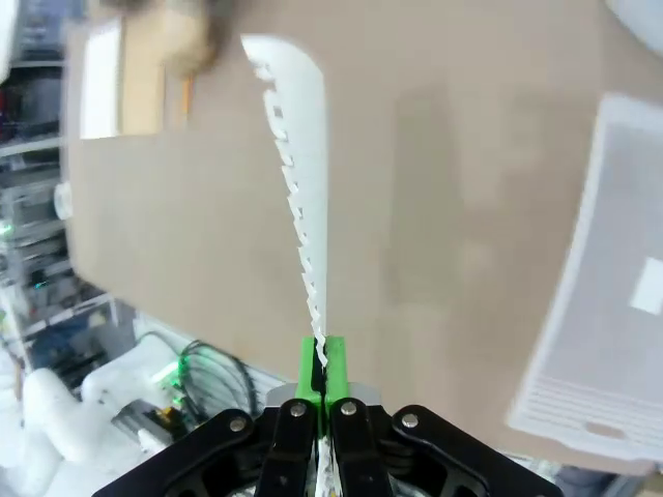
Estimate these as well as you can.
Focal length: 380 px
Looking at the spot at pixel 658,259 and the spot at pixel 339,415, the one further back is the spot at pixel 658,259.
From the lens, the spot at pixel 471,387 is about 380 millimeters away.
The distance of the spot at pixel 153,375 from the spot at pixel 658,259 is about 969 millimeters.
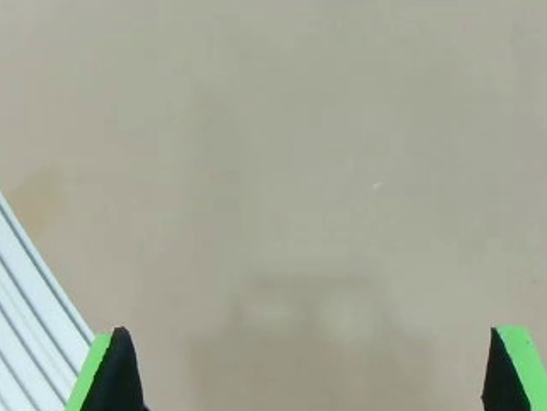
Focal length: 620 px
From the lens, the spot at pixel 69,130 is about 463 millimeters away.
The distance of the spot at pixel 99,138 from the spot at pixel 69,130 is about 27 millimeters.
